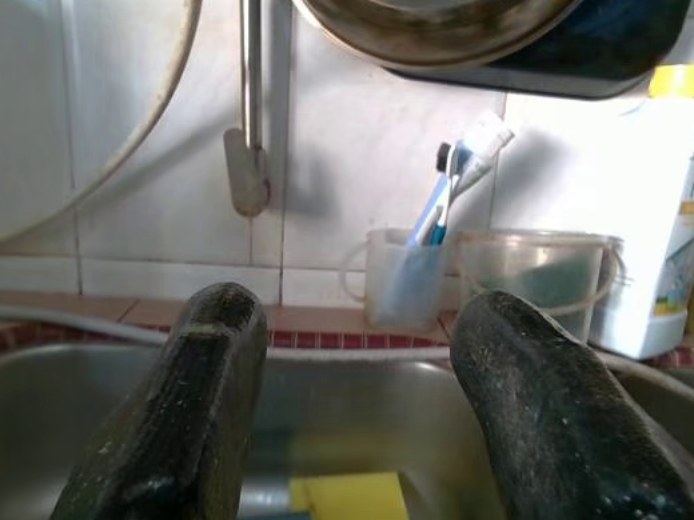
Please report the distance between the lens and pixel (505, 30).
around 15.9in
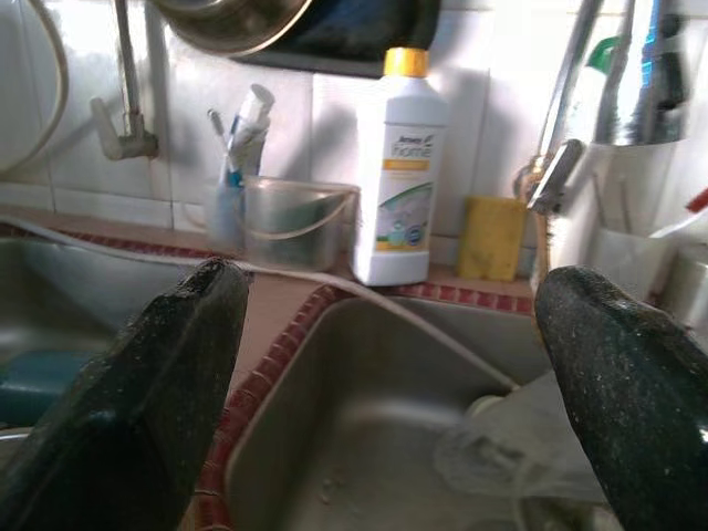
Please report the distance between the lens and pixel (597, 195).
around 16.2in
